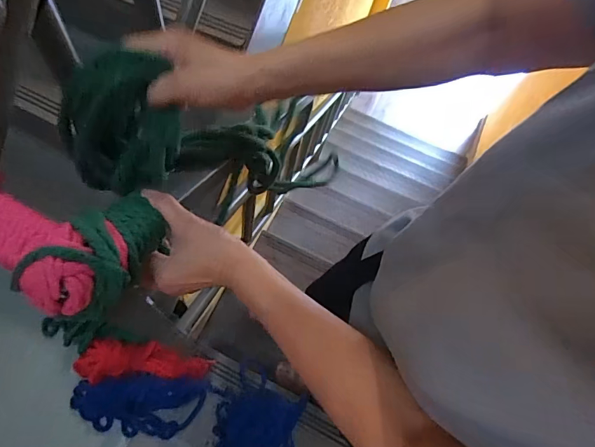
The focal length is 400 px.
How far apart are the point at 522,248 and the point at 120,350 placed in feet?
3.414

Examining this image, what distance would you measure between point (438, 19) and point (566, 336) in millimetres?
277

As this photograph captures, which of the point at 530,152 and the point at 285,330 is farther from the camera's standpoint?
the point at 285,330

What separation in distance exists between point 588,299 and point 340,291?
472 mm

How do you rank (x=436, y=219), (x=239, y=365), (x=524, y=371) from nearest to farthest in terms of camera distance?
(x=524, y=371), (x=436, y=219), (x=239, y=365)

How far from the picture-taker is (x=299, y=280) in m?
1.512

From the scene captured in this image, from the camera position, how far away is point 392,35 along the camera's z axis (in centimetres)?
36.3

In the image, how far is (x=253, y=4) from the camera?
86.6 centimetres

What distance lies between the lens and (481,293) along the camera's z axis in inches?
9.70

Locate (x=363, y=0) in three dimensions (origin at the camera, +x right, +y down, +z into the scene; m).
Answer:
(0.359, -1.233, 2.252)

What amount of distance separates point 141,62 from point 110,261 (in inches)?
6.85

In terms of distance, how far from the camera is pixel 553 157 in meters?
0.254

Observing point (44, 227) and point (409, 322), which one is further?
point (44, 227)

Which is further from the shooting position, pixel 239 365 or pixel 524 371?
pixel 239 365

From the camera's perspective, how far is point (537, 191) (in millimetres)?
255

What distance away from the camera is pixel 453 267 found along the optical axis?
0.935 feet

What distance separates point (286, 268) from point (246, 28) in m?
0.928

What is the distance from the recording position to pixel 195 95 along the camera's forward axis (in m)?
0.349

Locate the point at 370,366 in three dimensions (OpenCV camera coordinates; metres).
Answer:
(0.057, 0.115, 0.338)

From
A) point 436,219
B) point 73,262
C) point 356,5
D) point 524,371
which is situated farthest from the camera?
point 356,5

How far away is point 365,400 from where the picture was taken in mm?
320

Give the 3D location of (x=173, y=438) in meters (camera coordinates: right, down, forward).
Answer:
(-0.317, 0.543, 1.013)

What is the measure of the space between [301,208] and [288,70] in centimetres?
155.2
